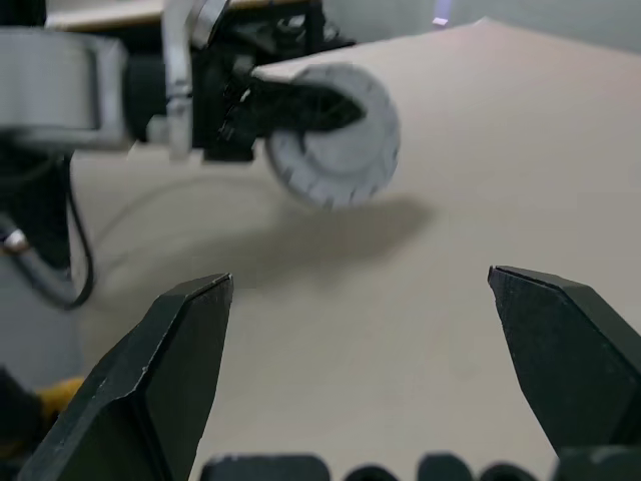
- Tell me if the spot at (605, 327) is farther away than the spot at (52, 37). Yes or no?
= no
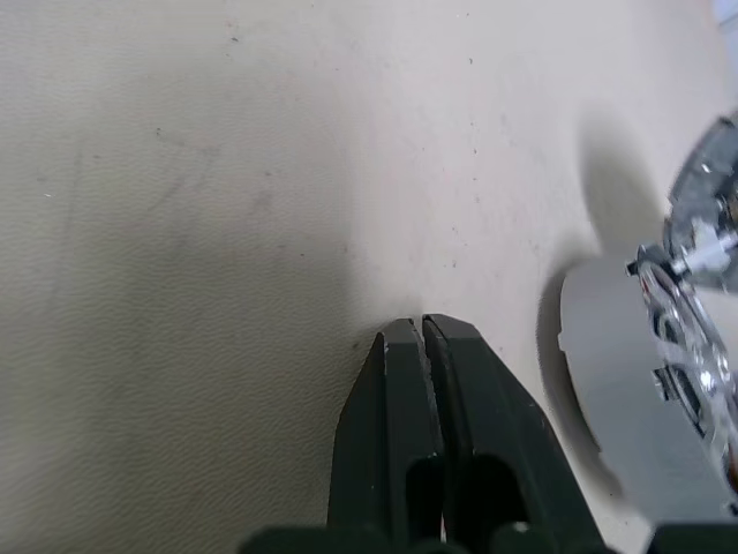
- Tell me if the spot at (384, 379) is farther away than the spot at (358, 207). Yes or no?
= no
